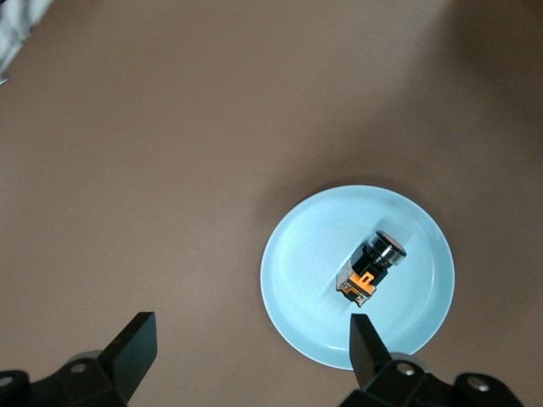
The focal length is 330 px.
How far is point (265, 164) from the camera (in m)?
0.331
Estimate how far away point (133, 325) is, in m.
0.134
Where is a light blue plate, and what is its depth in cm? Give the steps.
Location: (310, 245)
Edge pixels: (263, 297), (450, 252)
Apparent size = sqrt((450 - 263)^2 + (297 - 252)^2) = 192 px
Actual size ≈ 18.5 cm
Depth = focal length * actual size / apparent size = 330 * 18.5 / 192 = 31.8 cm
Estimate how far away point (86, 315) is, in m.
0.366
